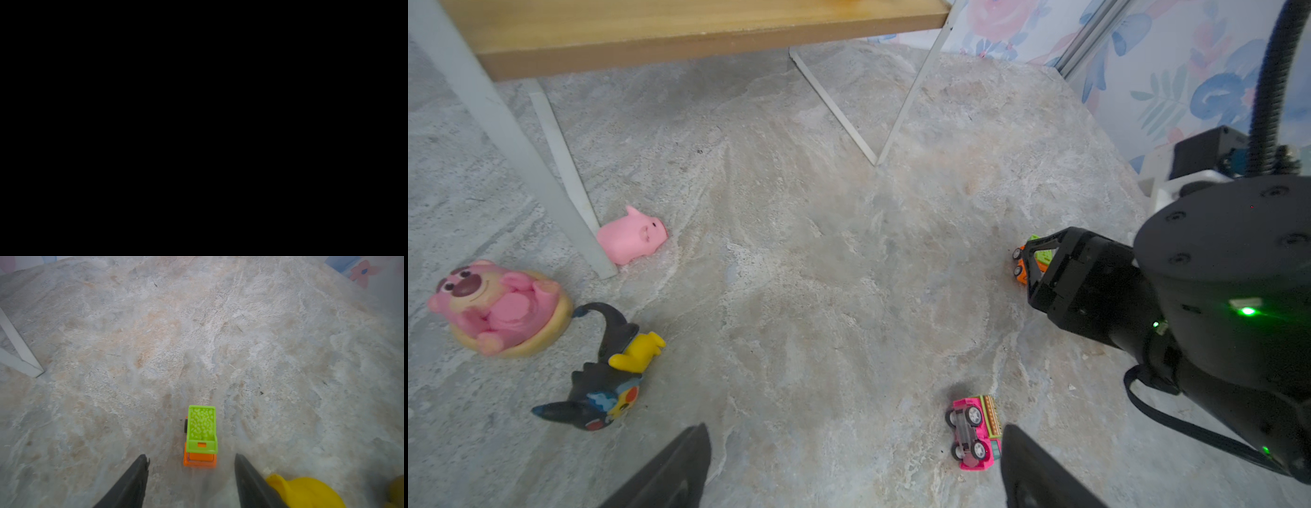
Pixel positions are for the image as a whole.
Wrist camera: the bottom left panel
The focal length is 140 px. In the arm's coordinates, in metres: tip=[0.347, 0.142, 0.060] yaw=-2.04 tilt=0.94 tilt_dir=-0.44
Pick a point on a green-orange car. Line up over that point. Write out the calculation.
Green-orange car: at (201, 428)
Going straight down, the gripper lands at: (190, 461)
Offset right in the picture ≈ 0.008 m
Offset up in the picture ≈ 0.023 m
Picture right, in the arm's axes = (cos(yaw), sin(yaw)) = (cos(-2.04), sin(-2.04)) = (-0.452, -0.892)
Picture up, in the arm's axes = (-sin(yaw), cos(yaw)) = (0.892, -0.452)
Move = offset right * picture right + offset up * picture up = 0.008 * (-0.452, -0.892) + 0.023 * (0.892, -0.452) = (0.017, -0.018) m
Target = tip + move = (0.347, 0.142) + (0.017, -0.018) = (0.364, 0.124) m
Distance to move = sqrt(0.017^2 + (-0.018)^2) = 0.025 m
Already lined up (within 0.02 m)? 0.025 >= 0.02, so no
